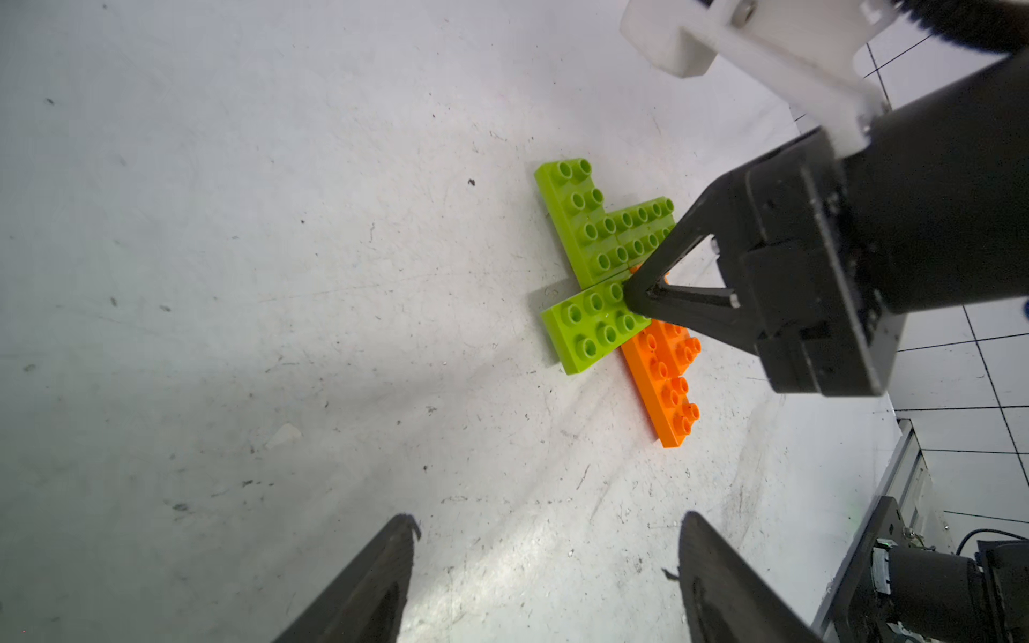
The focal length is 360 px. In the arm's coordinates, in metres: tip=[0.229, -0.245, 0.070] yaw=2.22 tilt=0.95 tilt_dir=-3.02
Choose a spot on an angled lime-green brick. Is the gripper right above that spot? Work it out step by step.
Angled lime-green brick: pixel (591, 322)
Going straight down, the gripper lands at: (447, 502)
Error right in the image ≈ 0.060 m
Error up in the image ≈ 0.072 m
Image right, in the arm's axes = (cos(yaw), sin(yaw)) = (cos(2.22), sin(2.22)) = (-0.605, 0.797)
Image up, in the arm's axes = (-sin(yaw), cos(yaw)) = (-0.797, -0.605)
Move = error right × image right + error up × image up = 0.060 × (-0.605, 0.797) + 0.072 × (-0.797, -0.605) = (-0.094, 0.004) m
Goal = tip + move = (0.229, -0.245) + (-0.094, 0.004) = (0.135, -0.241) m
Length of the move = √((-0.094)² + 0.004²) = 0.094 m
Lined up (within 0.02 m)? 0.094 ≥ 0.02, so no
